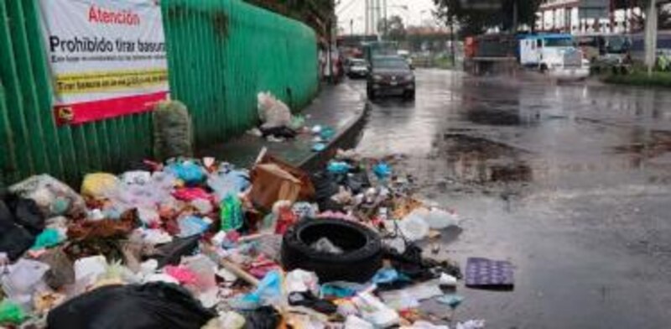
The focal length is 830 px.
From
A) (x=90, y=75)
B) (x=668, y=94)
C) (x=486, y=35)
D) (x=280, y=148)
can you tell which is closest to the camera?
(x=90, y=75)

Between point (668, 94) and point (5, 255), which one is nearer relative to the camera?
point (5, 255)

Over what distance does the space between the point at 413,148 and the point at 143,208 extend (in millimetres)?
8200

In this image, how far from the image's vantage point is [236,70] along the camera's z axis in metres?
15.4

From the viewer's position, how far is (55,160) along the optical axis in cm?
785

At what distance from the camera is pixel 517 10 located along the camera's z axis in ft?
255

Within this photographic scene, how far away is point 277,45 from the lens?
21.1 m

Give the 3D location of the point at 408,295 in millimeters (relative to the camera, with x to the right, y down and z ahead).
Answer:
(535, 957, 6066)

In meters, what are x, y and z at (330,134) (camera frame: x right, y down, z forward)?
(-0.11, -0.57, 16.06)

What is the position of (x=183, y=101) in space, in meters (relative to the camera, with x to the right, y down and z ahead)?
(-2.21, -0.92, 12.06)

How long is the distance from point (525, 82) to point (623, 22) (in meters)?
32.5

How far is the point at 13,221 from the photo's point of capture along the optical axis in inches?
251

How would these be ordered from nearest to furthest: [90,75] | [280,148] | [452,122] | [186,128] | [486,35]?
[90,75]
[186,128]
[280,148]
[452,122]
[486,35]

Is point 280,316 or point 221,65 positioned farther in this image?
point 221,65

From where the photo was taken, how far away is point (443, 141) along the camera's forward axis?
1625cm

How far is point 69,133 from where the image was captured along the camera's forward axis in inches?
323

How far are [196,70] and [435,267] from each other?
7023mm

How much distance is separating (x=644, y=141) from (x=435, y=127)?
17.2 ft

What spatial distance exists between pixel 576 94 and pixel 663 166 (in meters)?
20.8

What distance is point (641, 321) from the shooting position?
5535 millimetres

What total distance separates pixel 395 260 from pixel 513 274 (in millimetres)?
948

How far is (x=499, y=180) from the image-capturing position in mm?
11172

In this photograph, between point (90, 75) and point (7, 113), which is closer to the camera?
point (7, 113)
